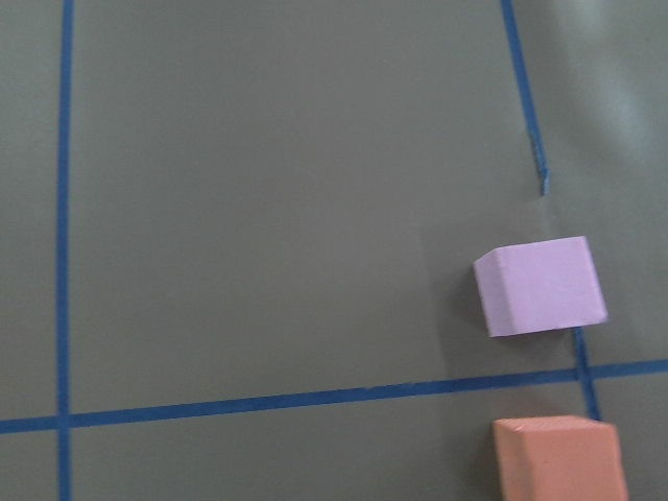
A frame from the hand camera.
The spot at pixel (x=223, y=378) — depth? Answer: 37.3cm
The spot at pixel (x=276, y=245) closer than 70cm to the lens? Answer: Yes
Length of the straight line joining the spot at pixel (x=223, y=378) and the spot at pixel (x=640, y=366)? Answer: 31.9cm
